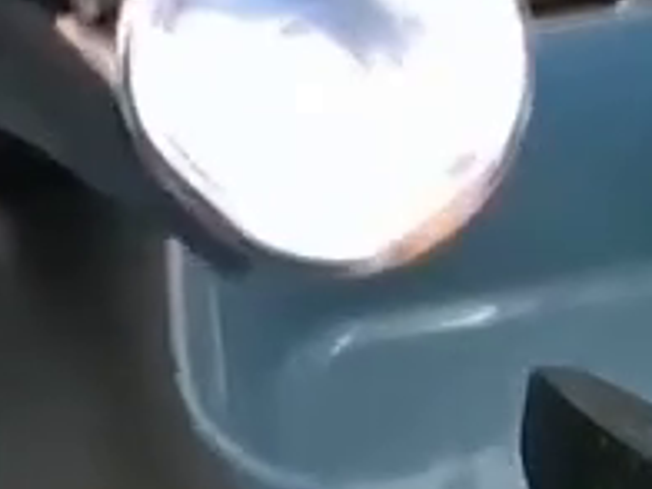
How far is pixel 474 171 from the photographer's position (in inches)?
5.28

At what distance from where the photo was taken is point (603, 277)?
0.47 meters

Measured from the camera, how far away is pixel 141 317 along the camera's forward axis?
489 millimetres

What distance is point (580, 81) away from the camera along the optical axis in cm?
41.7

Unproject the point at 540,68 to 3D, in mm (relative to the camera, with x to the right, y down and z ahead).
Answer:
(76, -65, 411)

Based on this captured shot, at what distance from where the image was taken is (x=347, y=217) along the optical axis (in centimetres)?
13.3

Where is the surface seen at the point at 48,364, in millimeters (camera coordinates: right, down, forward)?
(-125, 54, 471)

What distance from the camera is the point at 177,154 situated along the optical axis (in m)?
0.13

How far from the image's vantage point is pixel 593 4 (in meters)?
0.64

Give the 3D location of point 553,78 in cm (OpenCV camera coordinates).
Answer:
(8.2, -6.2, 41.5)

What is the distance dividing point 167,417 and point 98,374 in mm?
44

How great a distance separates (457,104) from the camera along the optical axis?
0.442 feet

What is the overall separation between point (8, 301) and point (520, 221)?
0.790ft

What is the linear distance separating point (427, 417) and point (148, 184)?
0.876 feet

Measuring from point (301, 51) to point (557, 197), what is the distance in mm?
322

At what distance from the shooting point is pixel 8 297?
0.51 metres

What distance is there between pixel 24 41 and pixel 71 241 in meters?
0.37
